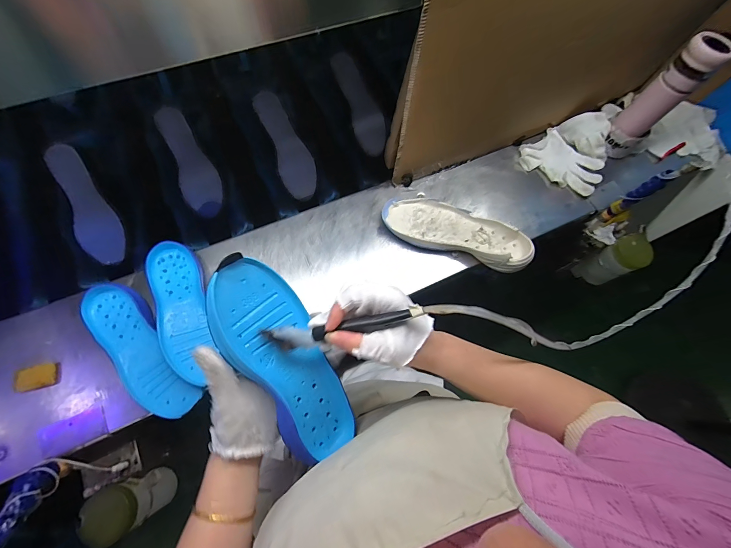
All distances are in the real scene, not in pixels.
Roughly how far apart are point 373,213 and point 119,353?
1.597 ft

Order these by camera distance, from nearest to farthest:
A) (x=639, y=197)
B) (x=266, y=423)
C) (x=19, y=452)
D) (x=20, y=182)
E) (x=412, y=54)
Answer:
(x=266, y=423) < (x=412, y=54) < (x=19, y=452) < (x=639, y=197) < (x=20, y=182)

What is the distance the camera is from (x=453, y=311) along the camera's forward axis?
0.986 ft

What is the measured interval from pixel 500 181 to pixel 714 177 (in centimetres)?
63.2

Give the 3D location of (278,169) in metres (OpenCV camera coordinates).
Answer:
(-0.183, -0.221, 0.682)

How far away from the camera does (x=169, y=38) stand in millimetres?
470

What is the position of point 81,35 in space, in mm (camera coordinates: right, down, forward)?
(-345, -290, 392)

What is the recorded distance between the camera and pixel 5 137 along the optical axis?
0.677m

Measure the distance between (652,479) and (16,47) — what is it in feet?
2.244

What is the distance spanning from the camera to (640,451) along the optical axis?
24.3 centimetres

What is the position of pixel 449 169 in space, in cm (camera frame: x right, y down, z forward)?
(18.2, -22.6, 70.0)

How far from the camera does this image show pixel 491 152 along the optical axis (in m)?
0.734

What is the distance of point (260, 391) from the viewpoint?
34.7cm

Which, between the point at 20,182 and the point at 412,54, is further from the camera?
the point at 20,182

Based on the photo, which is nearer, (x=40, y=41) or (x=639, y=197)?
(x=40, y=41)

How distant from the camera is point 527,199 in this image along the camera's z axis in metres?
0.705

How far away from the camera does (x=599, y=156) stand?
71.6cm

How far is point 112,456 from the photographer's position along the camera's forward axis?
521 millimetres

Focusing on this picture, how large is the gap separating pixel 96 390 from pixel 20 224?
0.418m

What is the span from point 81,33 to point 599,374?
5.720 ft

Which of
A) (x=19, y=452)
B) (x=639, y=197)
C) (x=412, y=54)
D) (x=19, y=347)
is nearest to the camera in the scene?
(x=412, y=54)

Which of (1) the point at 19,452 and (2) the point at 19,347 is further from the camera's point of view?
(2) the point at 19,347

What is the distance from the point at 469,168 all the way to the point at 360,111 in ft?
0.914
